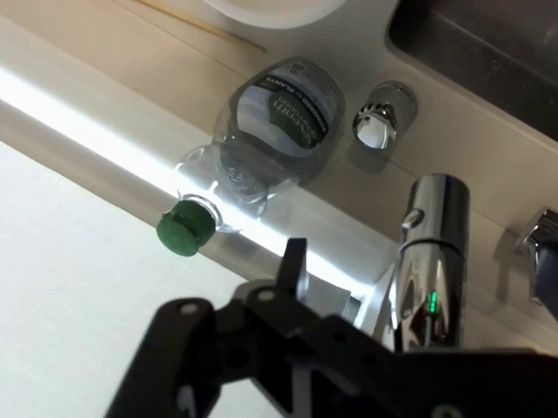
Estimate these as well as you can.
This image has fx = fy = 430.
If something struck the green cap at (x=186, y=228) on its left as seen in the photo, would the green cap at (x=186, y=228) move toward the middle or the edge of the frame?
the middle
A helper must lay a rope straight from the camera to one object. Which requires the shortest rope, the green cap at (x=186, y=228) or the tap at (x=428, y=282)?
the tap
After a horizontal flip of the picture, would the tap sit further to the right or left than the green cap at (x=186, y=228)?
left
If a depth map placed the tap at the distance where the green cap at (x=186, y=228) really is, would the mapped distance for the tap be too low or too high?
too high
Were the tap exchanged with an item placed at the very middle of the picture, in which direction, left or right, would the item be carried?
right
